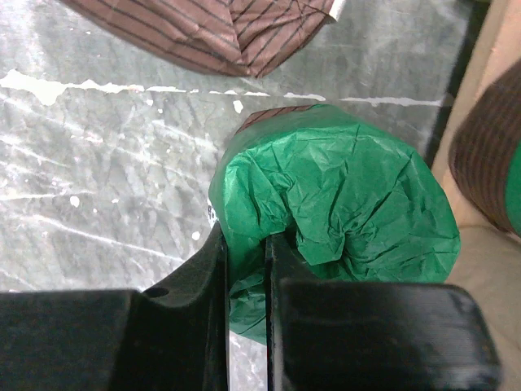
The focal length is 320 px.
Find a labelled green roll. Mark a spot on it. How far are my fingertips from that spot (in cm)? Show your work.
Where the fingertips would meet: at (259, 229), depth ≈ 14.9 cm
Labelled green roll: at (315, 173), depth ≈ 11.9 cm
Ahead = object depth − fingertip depth = 11.9 − 14.9 = -3.0 cm
Right of the fingertips ≈ 2.1 cm
Down from the fingertips ≈ -2.4 cm
Total distance = √(ahead² + right² + down²) = √((-3.0)² + 2.1² + (-2.4)²) = 4.4 cm
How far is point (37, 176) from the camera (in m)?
0.228
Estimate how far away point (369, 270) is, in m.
0.139
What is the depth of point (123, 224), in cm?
25.3
